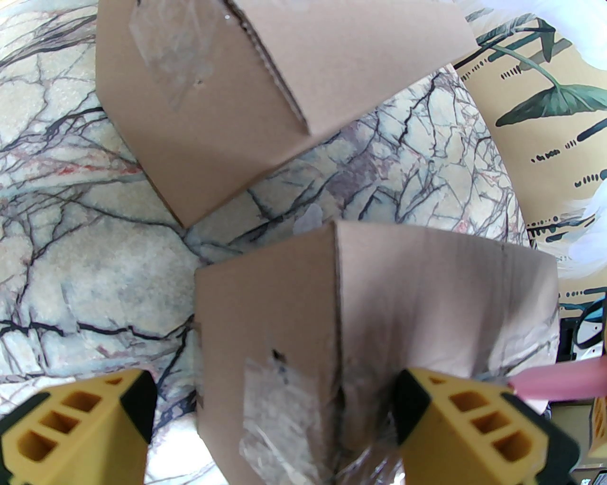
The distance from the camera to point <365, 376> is 73 mm.
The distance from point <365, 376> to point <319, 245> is 37 mm.
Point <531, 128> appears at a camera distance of 458 mm.
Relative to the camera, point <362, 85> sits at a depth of 87 mm.
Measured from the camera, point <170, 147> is 149 mm away.
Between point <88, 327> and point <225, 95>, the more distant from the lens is point <88, 327>.
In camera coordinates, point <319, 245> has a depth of 77 mm.
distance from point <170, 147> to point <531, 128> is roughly 690 mm
